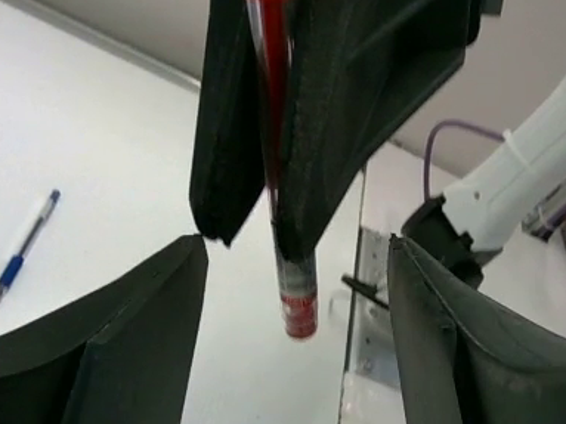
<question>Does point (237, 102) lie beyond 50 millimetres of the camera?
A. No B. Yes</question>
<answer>B</answer>
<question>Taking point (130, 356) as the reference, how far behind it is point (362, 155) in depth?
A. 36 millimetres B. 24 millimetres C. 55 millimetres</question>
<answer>B</answer>
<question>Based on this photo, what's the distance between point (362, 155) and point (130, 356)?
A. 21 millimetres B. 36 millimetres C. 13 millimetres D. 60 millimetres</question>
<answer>D</answer>
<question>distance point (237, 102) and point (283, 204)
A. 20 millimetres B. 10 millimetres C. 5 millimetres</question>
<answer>A</answer>
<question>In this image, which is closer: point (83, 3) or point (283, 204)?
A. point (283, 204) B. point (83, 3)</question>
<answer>A</answer>
